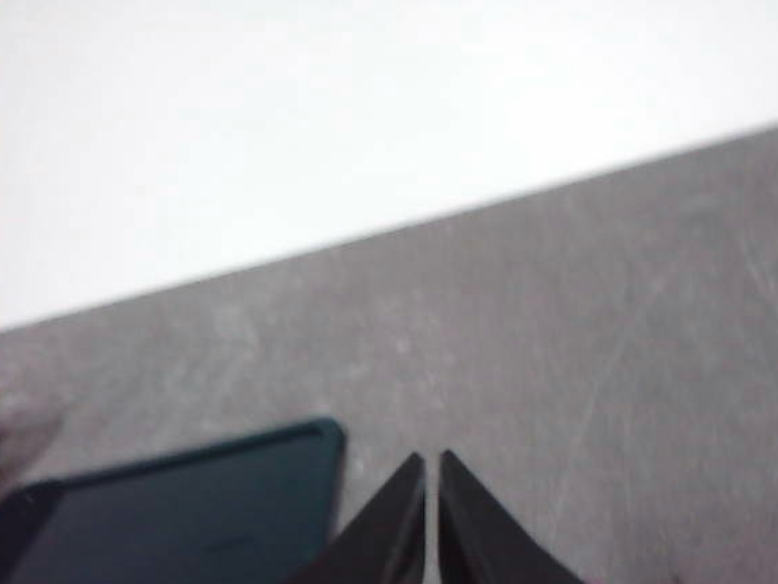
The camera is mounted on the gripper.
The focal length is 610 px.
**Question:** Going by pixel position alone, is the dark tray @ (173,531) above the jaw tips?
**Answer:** No.

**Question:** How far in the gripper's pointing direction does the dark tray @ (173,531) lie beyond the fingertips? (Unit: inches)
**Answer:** Roughly 8.1in.

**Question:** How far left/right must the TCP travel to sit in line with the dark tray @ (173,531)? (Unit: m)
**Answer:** 0.158m to the left.

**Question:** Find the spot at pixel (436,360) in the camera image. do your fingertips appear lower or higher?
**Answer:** Lower.

